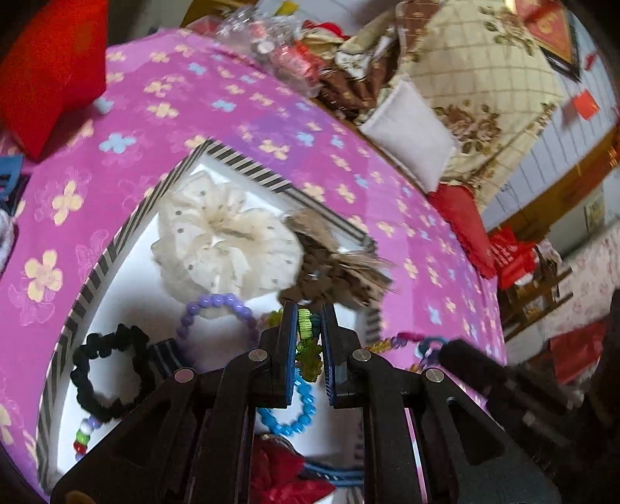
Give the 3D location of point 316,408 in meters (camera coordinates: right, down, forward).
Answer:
(0.009, 0.131, 0.172)

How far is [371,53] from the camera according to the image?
0.609 m

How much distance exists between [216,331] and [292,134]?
345mm

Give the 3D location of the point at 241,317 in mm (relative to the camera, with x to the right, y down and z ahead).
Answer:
(-50, 49, 173)

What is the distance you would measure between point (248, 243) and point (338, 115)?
0.704 meters

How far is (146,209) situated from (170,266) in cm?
5.0

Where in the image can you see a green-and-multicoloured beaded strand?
[306, 349]

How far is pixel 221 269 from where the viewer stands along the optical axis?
15.9cm

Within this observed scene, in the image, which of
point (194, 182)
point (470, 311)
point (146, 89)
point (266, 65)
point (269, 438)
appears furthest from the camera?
point (266, 65)

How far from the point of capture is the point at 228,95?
0.338 metres

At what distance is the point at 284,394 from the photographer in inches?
2.53

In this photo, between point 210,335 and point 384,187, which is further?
point 384,187

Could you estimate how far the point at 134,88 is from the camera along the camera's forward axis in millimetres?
218

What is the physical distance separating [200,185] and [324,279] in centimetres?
13.7

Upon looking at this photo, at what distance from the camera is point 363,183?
439 mm

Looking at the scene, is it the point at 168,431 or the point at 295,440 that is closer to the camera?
the point at 168,431

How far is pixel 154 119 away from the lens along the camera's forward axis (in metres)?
0.219

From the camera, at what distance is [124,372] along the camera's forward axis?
0.346 ft
